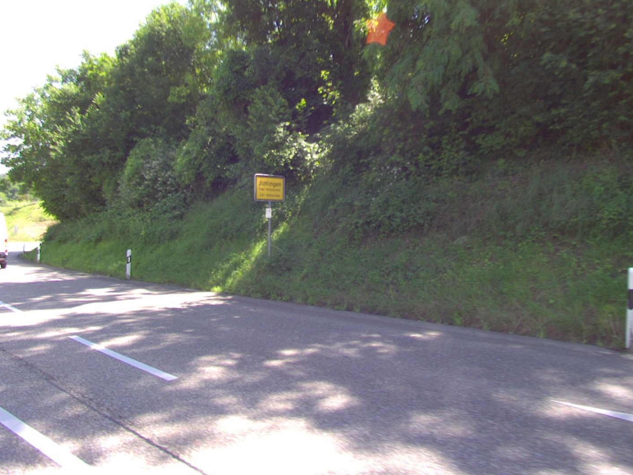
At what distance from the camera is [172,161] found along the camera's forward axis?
21.5 m

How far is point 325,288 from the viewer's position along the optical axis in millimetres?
10055

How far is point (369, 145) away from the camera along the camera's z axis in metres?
14.3

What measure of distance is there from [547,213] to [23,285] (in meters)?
14.3

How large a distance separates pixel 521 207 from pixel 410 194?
2444 millimetres

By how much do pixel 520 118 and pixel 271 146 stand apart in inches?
287

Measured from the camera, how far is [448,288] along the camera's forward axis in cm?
843

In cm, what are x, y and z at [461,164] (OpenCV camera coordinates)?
(350, -173, 1116)

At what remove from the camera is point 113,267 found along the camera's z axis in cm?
1796

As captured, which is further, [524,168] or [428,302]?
[524,168]

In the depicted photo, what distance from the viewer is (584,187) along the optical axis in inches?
335

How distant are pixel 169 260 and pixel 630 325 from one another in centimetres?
1308

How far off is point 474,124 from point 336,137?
4.17 meters

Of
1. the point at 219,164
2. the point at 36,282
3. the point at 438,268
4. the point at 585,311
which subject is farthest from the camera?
the point at 219,164

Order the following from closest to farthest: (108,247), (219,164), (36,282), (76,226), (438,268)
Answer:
1. (438,268)
2. (36,282)
3. (219,164)
4. (108,247)
5. (76,226)

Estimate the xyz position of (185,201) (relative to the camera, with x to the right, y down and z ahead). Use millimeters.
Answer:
(-6256, -1647, 20665)

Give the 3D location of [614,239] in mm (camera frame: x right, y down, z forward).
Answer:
(4827, 26, 7661)

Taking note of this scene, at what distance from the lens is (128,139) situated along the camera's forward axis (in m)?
26.3

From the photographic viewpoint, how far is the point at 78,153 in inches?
1062

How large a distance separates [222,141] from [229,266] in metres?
8.62

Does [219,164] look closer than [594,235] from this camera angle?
No

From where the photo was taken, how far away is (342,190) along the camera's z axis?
42.6 ft

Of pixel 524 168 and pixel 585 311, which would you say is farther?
pixel 524 168
